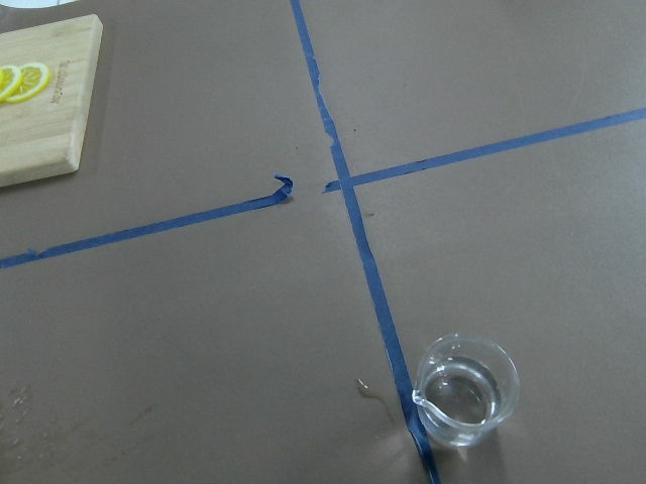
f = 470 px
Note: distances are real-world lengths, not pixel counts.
Query: What's the as-the-crow-flies distance from the point at <209, 115> to the point at <554, 373>? Tell me briefly.
Result: Close to 367 mm.
Query: Estimate the true distance between the point at <301, 426> and the point at <44, 27>. Tell me briefly.
Result: Just about 545 mm.
Query: Has the point at <301, 426> got more than 140 mm of space between it and the camera? Reply YES or NO.
Result: YES.
Query: Is the gap between the camera and the point at <492, 260> smaller than 240 mm? Reply YES or NO.
Result: NO.
